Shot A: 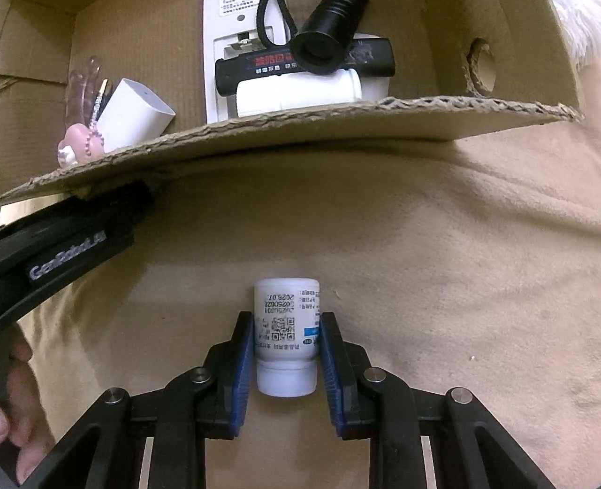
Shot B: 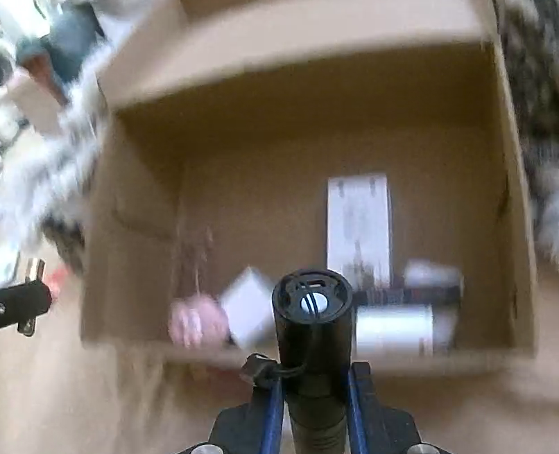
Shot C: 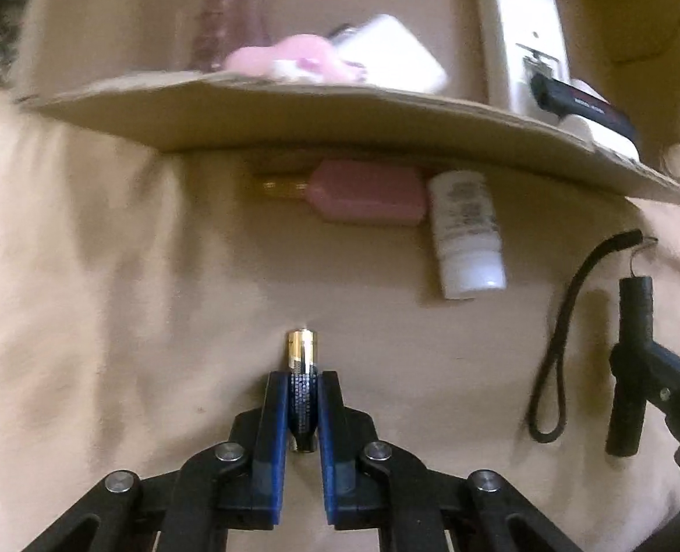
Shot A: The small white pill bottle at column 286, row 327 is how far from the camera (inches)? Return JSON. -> {"value_in": 4.0}
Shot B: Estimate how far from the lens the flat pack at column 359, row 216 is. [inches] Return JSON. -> {"value_in": 11.4}
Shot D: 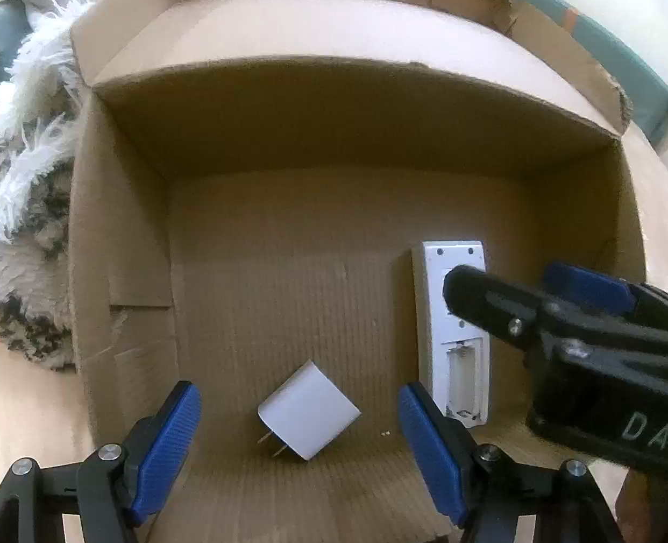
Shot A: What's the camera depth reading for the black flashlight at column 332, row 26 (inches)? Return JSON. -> {"value_in": 3.2}
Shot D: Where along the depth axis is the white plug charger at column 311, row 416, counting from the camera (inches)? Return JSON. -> {"value_in": 6.4}
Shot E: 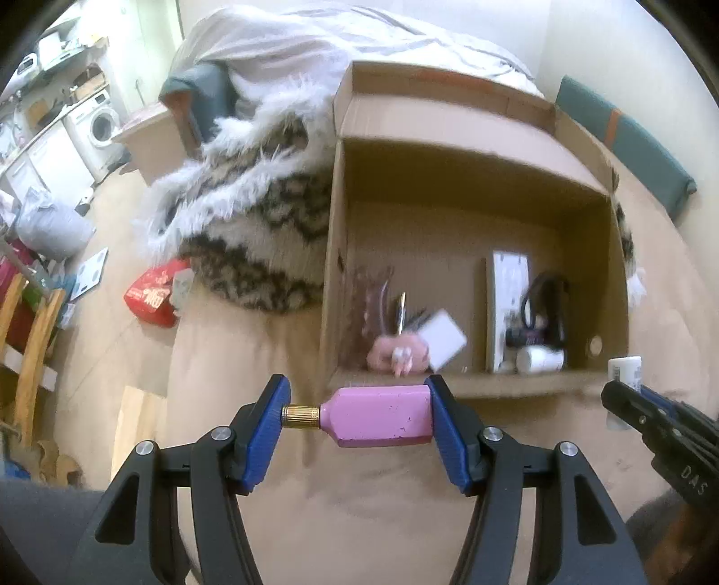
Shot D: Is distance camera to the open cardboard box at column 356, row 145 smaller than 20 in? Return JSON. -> {"value": true}
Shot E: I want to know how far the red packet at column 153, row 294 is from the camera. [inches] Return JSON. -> {"value_in": 28.3}
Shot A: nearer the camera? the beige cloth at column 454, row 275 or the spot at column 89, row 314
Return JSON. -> {"value": "beige cloth at column 454, row 275"}
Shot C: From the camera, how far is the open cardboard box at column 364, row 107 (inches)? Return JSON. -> {"value_in": 2.4}
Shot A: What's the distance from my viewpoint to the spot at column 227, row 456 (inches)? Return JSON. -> {"value_in": 4.6}
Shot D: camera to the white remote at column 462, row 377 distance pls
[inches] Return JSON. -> {"value_in": 7.5}
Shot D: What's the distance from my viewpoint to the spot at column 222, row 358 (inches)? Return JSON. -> {"value_in": 7.1}
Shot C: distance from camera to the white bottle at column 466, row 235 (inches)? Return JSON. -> {"value_in": 4.9}
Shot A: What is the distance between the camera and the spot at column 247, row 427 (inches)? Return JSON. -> {"value_in": 4.6}
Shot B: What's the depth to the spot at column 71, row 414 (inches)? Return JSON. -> {"value_in": 12.8}
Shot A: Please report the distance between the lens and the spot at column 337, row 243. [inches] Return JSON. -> {"value_in": 4.9}
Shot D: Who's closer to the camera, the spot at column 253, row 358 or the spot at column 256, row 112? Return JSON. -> {"value": "spot at column 256, row 112"}
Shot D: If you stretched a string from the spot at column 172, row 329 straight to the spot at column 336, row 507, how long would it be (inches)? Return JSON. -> {"value_in": 5.1}
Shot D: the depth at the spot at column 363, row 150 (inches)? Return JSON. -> {"value_in": 7.1}
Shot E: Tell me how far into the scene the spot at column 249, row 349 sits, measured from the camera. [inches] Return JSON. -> {"value_in": 10.2}
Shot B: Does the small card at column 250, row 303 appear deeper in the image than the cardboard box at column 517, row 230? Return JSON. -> {"value": true}
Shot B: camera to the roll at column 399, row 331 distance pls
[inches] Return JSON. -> {"value_in": 9.3}
